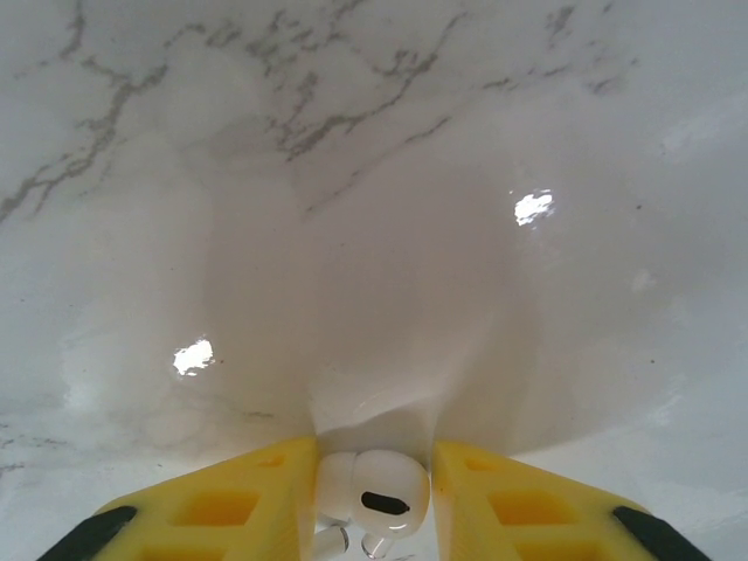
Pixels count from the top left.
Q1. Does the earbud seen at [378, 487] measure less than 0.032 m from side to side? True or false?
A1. true

